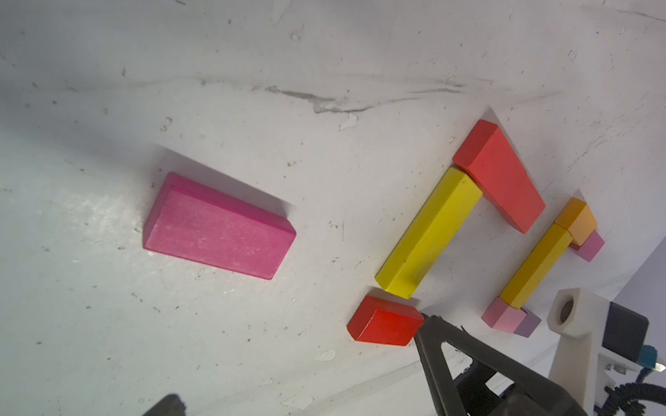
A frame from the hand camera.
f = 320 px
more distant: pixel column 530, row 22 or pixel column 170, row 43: pixel column 530, row 22
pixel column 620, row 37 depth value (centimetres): 23.8
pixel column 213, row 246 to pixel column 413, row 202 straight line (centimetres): 12.7
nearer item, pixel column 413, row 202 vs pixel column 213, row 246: pixel column 213, row 246
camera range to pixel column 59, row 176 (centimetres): 12.2
